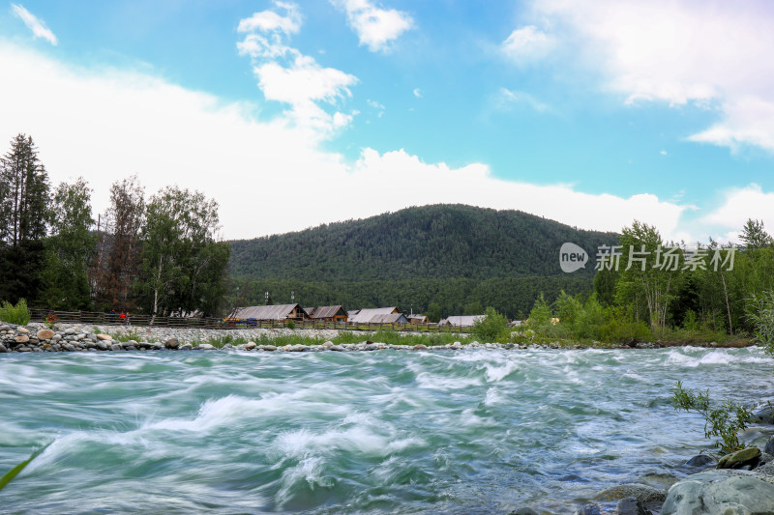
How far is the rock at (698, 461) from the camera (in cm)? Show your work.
Edge pixels: (685, 464), (713, 457)
Real span ≈ 33.5 cm
Span in the image = √((713 − 685)² + (464 − 457)²) = 29 px
Focal length ≈ 490 px
Distance = focal length × real span / span in the image = 490 × 33.5 / 29 = 566.0 cm
